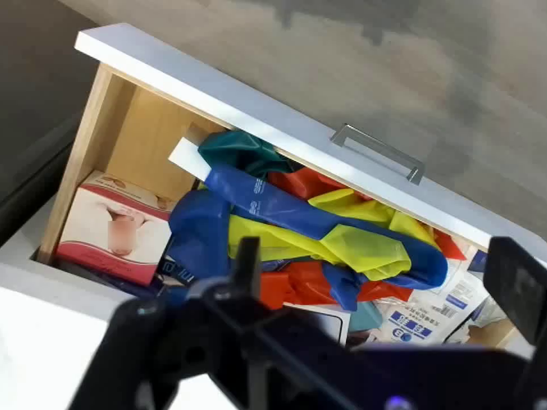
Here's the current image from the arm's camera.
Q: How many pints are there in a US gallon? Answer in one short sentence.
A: There are 8 pints in a US gallon.
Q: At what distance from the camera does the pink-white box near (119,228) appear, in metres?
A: About 0.599 m.
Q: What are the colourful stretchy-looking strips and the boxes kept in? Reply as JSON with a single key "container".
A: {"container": "drawer"}
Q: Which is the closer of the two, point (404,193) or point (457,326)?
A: The nearer one is point (404,193).
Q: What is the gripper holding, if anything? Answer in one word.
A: Nothing
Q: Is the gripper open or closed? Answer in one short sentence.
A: The gripper looks open.
